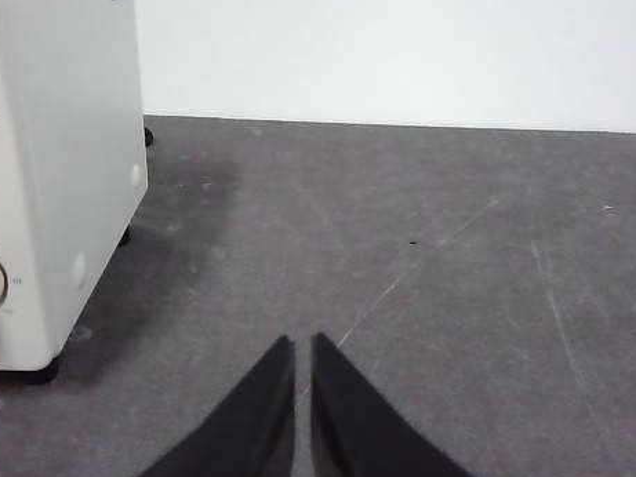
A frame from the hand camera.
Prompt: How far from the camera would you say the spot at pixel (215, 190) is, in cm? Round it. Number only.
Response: 54

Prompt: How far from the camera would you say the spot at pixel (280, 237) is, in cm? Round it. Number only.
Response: 47

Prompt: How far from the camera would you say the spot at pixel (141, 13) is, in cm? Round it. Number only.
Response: 66

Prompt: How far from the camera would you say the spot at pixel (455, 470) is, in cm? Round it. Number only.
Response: 8

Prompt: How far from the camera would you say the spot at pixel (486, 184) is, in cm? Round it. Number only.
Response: 59

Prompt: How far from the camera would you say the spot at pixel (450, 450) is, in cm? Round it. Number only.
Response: 30

